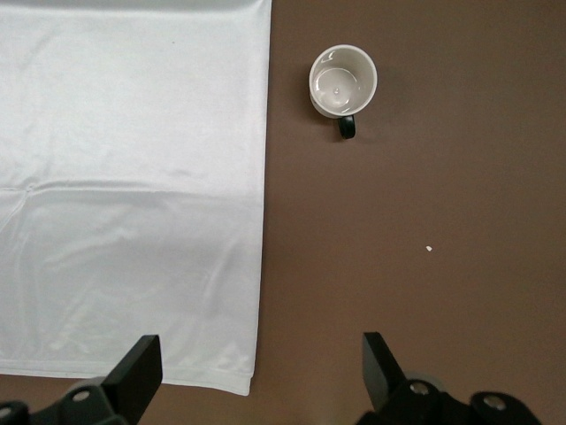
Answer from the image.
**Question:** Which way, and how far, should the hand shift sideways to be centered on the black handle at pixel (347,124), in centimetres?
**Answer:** right 10.8 centimetres

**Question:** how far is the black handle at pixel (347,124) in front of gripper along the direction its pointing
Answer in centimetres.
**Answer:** approx. 37.4 centimetres

